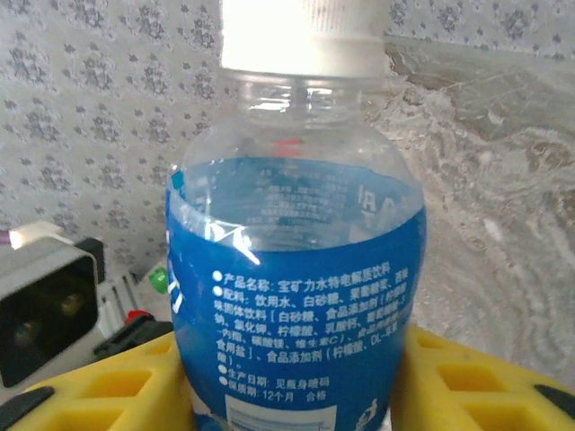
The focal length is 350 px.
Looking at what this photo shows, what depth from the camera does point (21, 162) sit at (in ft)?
1.753

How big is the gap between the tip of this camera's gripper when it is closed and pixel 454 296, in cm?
36.1

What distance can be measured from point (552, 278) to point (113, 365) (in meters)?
0.423

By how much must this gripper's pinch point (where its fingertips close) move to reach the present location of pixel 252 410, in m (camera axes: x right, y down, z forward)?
(-0.008, -0.001, -0.031)

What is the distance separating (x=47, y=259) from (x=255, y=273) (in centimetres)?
11.6

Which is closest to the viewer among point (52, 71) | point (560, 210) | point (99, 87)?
point (560, 210)

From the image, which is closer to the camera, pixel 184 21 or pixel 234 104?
pixel 184 21

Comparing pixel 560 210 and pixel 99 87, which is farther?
pixel 99 87

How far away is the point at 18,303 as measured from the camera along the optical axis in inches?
4.65

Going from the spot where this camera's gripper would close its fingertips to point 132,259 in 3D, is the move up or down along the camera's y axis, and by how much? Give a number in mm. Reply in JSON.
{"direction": "down", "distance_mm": 55}

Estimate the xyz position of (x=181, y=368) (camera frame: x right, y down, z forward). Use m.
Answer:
(-0.022, 0.032, 0.072)

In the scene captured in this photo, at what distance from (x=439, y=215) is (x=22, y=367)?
1.462ft

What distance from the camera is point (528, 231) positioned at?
0.394m

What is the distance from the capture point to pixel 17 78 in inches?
19.15

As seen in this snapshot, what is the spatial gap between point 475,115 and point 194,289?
55.9cm

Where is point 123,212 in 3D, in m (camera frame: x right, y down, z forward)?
(-0.312, -0.007, 0.661)

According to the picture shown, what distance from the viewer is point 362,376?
0.063 m

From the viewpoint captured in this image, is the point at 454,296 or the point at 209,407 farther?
the point at 454,296

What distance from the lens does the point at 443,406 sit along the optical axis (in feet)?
0.186

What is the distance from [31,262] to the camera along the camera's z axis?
12.8cm

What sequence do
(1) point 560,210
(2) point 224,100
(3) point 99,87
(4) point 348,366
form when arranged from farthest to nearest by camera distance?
(2) point 224,100
(3) point 99,87
(1) point 560,210
(4) point 348,366

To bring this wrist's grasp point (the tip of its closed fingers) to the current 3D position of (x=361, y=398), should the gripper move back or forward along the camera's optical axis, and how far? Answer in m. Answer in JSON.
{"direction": "back", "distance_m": 0.028}

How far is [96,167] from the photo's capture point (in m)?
0.598

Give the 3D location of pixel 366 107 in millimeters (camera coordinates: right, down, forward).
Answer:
(140, -197, 634)

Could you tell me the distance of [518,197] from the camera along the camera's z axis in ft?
1.372

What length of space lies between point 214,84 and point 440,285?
1.671 feet
